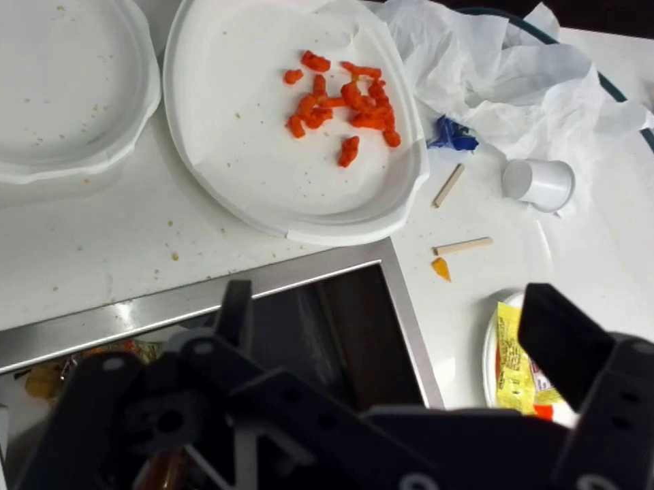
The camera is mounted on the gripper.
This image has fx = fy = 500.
Operator: Which is at a greater distance from the camera, the bin @ <407, 320> or the point at <370, 420>?
(A) the bin @ <407, 320>
(B) the point at <370, 420>
Robot: (A)
Operator: Which of the point at <478, 98> and the point at <187, 211> is at the greater distance from the camera?
(A) the point at <478, 98>
(B) the point at <187, 211>
Robot: (A)
Operator: is the point at <94, 210> closer than 120 mm to the camera
(A) Yes
(B) No
Robot: (B)
